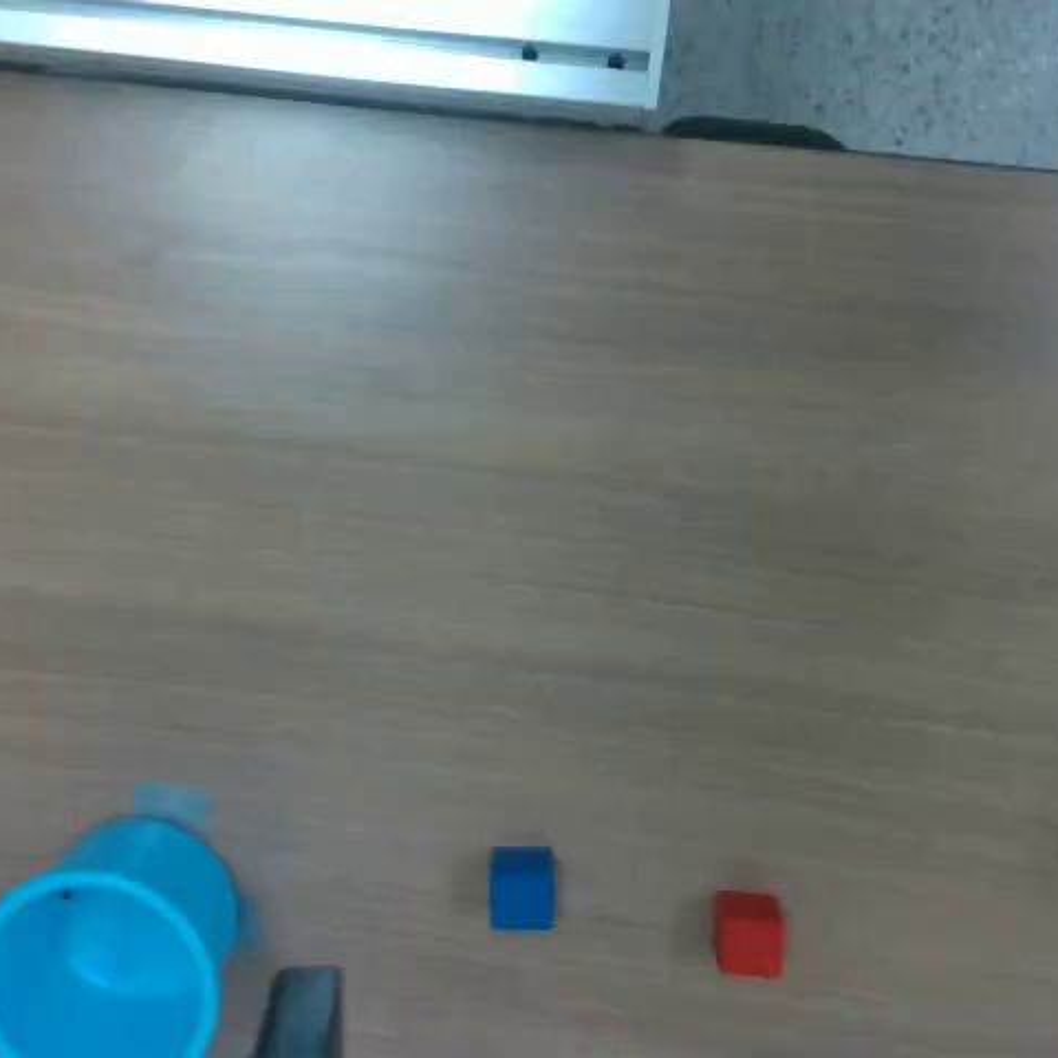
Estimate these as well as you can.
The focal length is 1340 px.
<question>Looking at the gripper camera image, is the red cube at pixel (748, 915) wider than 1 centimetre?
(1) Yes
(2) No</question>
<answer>1</answer>
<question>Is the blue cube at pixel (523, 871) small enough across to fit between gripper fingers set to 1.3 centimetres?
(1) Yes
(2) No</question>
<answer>2</answer>
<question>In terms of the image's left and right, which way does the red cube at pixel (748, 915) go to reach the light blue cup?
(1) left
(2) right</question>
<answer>1</answer>
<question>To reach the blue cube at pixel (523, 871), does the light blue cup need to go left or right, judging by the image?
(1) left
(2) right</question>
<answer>2</answer>
